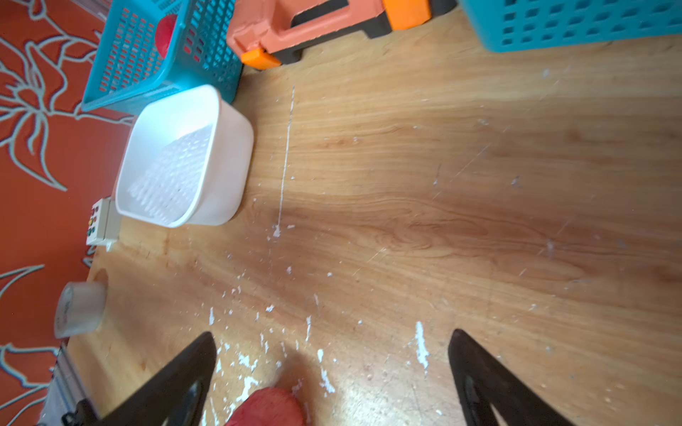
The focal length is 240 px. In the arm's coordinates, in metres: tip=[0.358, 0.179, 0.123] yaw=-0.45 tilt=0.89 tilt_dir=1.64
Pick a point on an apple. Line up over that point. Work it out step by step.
Apple: at (265, 407)
Where the gripper would land: (407, 313)
Error right in the image ≈ -0.117 m
Error up in the image ≈ -0.074 m
Image right, in the arm's axes = (cos(yaw), sin(yaw)) = (cos(-0.45), sin(-0.45)) = (0.900, -0.435)
Image up, in the arm's axes = (-sin(yaw), cos(yaw)) = (0.435, 0.900)
Move = error right · image right + error up · image up = -0.117 · (0.900, -0.435) + (-0.074) · (0.435, 0.900) = (-0.137, -0.016) m
Target = tip + move = (0.358, 0.179) + (-0.137, -0.016) = (0.221, 0.163) m
Distance to move = √((-0.137)² + (-0.016)²) = 0.138 m
Lined up already (within 0.02 m)? 0.138 ≥ 0.02, so no
